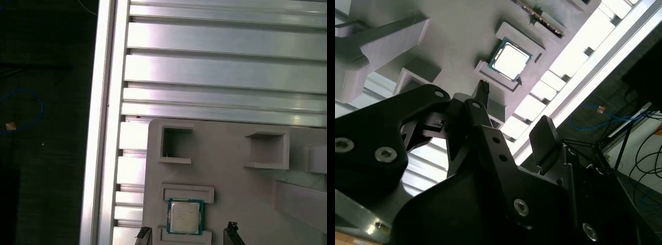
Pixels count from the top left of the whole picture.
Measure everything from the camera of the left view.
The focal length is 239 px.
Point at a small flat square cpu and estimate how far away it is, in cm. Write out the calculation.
Location: (185, 217)
Edge pixels: (167, 216), (203, 217)
Size in pixels = √((203 − 167)² + (217 − 216)²) = 36 px
Physical size ≈ 3.8 cm
Depth = focal length × physical size / size in pixels = 239 × 3.8 / 36 = 25.2 cm
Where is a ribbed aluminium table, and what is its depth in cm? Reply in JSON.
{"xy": [240, 74], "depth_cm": 27.8}
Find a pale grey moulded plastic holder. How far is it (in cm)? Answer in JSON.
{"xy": [234, 187], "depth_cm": 26.4}
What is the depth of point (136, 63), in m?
0.28
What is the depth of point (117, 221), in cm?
27.2
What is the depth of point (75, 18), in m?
1.16
